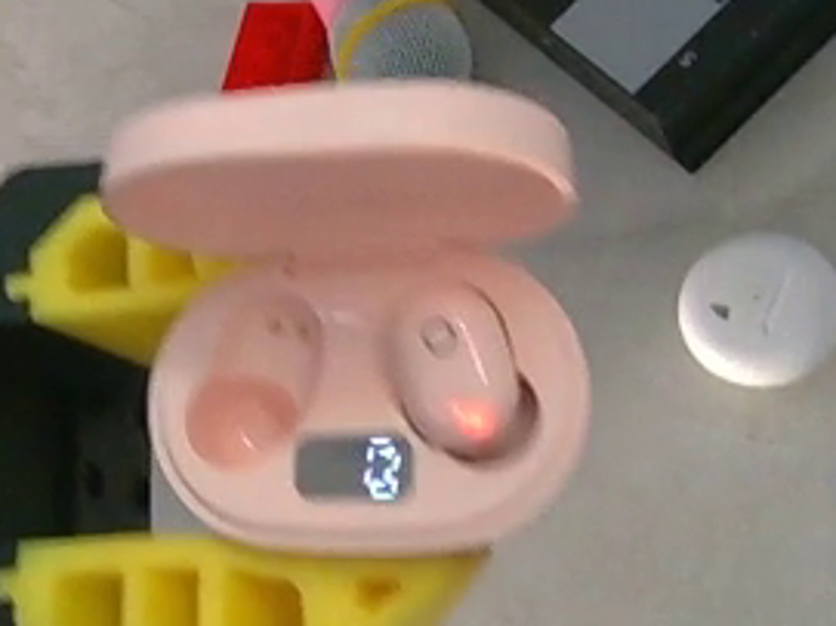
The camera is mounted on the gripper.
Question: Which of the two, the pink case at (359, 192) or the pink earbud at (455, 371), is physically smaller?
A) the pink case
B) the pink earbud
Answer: B)

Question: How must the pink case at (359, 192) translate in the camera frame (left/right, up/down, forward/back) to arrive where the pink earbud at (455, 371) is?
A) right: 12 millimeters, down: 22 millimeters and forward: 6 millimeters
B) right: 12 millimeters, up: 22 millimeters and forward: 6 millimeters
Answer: A)

